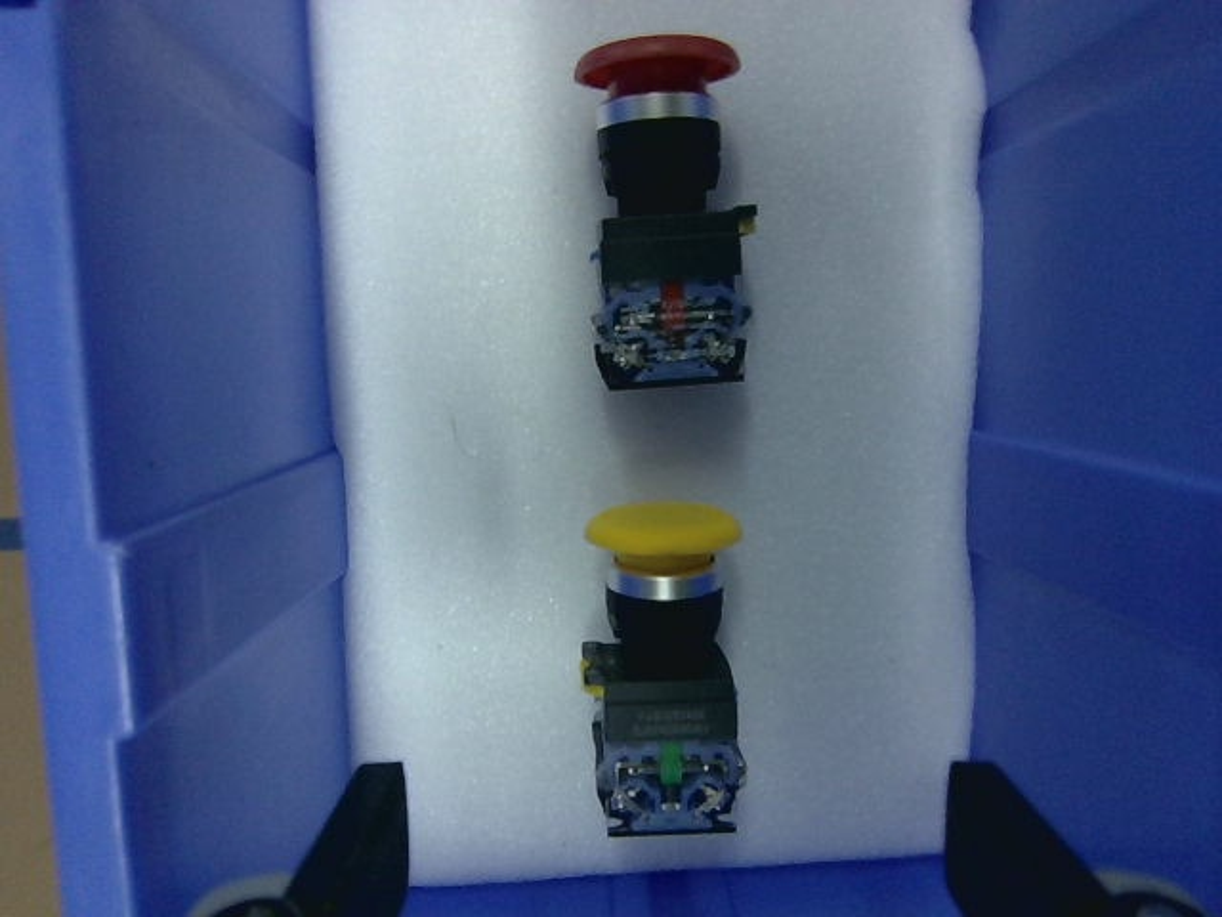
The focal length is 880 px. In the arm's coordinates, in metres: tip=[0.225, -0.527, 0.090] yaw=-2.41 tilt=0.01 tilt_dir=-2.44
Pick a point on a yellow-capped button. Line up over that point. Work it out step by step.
Yellow-capped button: at (663, 648)
Going straight down, the gripper lands at: (668, 691)
Error right in the image ~ 0.000 m
Error up in the image ~ 0.008 m
Image right, in the arm's axes = (cos(yaw), sin(yaw)) = (cos(-2.41), sin(-2.41)) = (-0.744, -0.668)
Image up, in the arm's axes = (-sin(yaw), cos(yaw)) = (0.668, -0.744)
Move = error right * image right + error up * image up = 0.000 * (-0.744, -0.668) + 0.008 * (0.668, -0.744) = (0.005, -0.006) m
New position = tip + move = (0.225, -0.527) + (0.005, -0.006) = (0.230, -0.533) m
Length of the move = sqrt(0.005**2 + (-0.006)**2) = 0.008 m
Already lined up (within 0.02 m)? 0.008 < 0.02, so yes
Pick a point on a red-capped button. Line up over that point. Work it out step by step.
Red-capped button: at (659, 211)
Going straight down, the gripper lands at: (668, 691)
Error right in the image ~ 0.000 m
Error up in the image ~ 0.109 m
Image right, in the arm's axes = (cos(yaw), sin(yaw)) = (cos(-2.41), sin(-2.41)) = (-0.744, -0.668)
Image up, in the arm's axes = (-sin(yaw), cos(yaw)) = (0.668, -0.744)
Move = error right * image right + error up * image up = 0.000 * (-0.744, -0.668) + 0.109 * (0.668, -0.744) = (0.073, -0.081) m
New position = tip + move = (0.225, -0.527) + (0.073, -0.081) = (0.298, -0.608) m
Length of the move = sqrt(0.073**2 + (-0.081)**2) = 0.109 m
Already lined up (within 0.02 m)? 0.109 >= 0.02, so no
